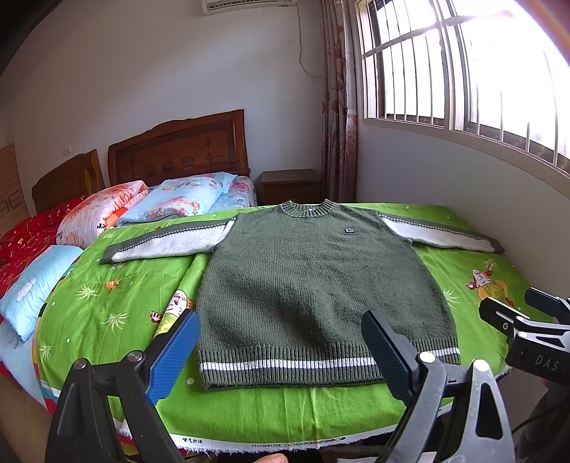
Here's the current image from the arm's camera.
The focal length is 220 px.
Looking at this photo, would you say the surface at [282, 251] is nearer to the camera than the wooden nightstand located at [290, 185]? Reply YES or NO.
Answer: YES
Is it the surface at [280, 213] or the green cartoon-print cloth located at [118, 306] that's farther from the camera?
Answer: the surface at [280, 213]
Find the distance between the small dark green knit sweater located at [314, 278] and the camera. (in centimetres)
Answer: approximately 36.8 cm
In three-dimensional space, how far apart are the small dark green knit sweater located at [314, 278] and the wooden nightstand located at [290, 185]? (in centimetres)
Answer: approximately 143.7 cm
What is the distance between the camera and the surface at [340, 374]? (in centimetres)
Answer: approximately 22.2 cm
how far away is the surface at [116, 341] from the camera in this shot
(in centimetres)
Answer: approximately 26.2 cm
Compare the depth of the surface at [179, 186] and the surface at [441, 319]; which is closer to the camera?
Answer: the surface at [441, 319]
